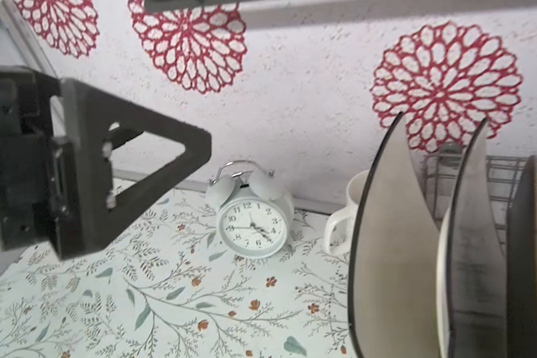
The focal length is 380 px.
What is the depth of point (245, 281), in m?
0.549
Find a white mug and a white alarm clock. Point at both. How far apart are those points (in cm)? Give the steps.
White mug: at (330, 229), depth: about 51.7 cm
White alarm clock: at (251, 203), depth: about 51.4 cm
Offset in the image plane: about 11.2 cm
Depth offset = 51.7 - 51.4 = 0.3 cm
Total distance = sqrt(offset in the image plane^2 + depth offset^2) = sqrt(11.2^2 + 0.3^2) = 11.2 cm
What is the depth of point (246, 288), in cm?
54.2
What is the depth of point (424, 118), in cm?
49.9
